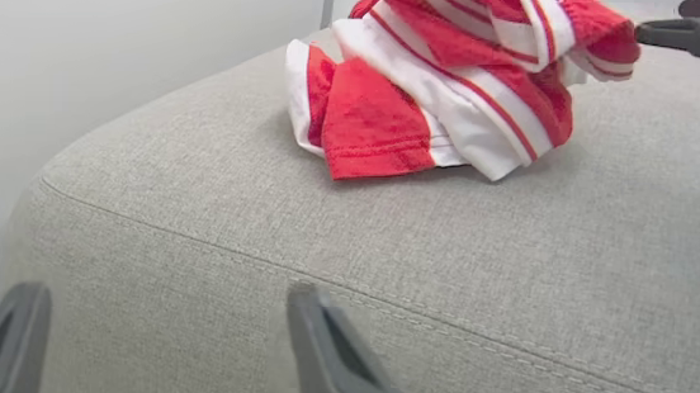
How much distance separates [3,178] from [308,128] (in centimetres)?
47.4

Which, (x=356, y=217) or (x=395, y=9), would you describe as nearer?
(x=356, y=217)

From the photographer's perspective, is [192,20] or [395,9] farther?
[192,20]

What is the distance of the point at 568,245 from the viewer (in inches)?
13.12

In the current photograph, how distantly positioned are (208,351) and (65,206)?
143 millimetres

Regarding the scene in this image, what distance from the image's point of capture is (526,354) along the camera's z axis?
290 mm

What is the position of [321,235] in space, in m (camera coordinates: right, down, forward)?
(-0.015, 0.020, 0.334)

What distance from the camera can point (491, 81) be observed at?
1.188 ft

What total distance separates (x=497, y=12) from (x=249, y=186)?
15.6 cm

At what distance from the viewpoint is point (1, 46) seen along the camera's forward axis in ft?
2.062

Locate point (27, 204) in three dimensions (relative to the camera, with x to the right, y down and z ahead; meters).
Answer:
(-0.218, 0.003, 0.392)

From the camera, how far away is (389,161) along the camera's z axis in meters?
0.365

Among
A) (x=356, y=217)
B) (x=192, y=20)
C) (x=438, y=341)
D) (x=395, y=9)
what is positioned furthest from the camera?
(x=192, y=20)

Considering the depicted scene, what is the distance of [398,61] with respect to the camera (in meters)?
0.379

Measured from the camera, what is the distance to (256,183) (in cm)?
36.7

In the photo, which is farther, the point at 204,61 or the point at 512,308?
the point at 204,61

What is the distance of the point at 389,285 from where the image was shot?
312 millimetres

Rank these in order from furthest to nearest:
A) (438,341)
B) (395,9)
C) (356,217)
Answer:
(395,9) → (356,217) → (438,341)

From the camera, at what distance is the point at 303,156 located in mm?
391

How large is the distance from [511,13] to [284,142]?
0.475ft

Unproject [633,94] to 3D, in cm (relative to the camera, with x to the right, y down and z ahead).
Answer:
(20.4, -7.4, 53.1)

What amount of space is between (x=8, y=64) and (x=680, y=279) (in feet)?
2.102

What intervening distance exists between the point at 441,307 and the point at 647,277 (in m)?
0.092
